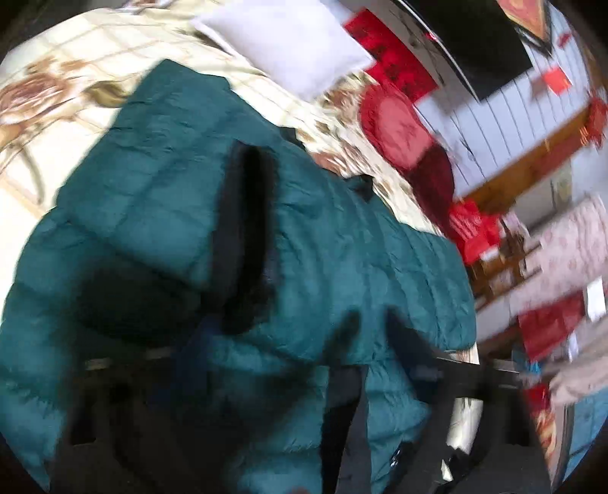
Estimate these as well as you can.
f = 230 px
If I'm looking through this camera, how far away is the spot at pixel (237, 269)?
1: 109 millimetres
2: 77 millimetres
1
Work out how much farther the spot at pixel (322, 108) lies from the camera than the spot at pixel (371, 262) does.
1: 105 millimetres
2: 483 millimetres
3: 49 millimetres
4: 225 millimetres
2
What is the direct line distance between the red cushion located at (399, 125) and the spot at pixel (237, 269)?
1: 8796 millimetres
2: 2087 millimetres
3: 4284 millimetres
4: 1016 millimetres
4
